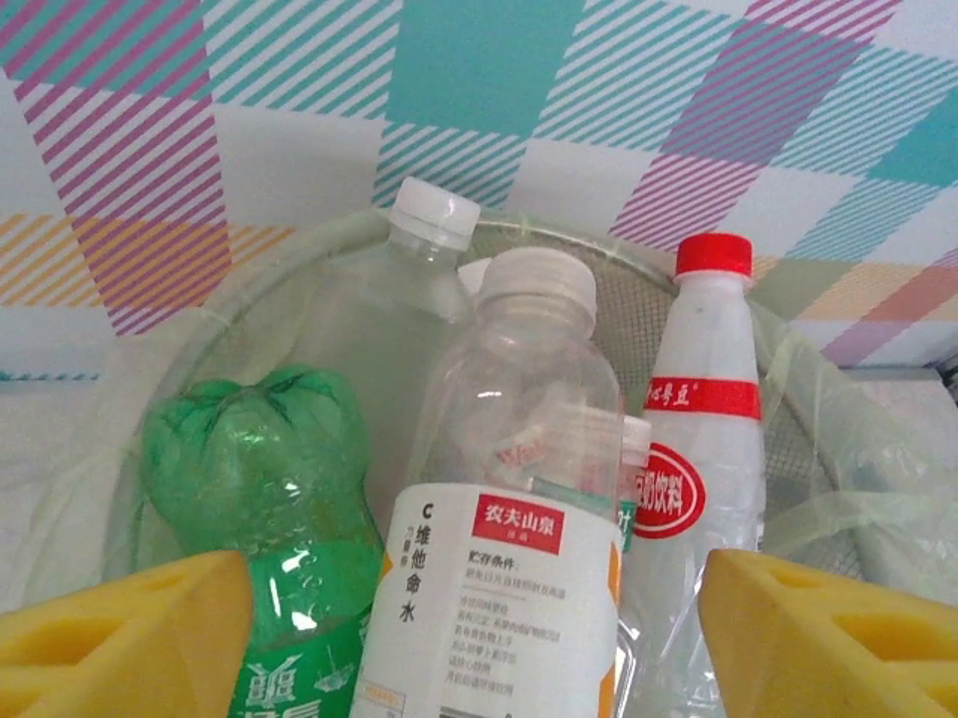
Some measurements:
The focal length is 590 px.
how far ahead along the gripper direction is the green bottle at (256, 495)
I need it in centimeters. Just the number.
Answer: 5.7
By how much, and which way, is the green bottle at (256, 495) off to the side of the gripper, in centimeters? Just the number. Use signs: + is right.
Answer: -5.8
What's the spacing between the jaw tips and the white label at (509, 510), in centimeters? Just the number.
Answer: 5.3
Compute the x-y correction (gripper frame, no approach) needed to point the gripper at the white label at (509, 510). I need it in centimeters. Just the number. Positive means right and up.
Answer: 0.9, -2.4
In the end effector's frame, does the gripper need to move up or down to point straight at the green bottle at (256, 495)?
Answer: down
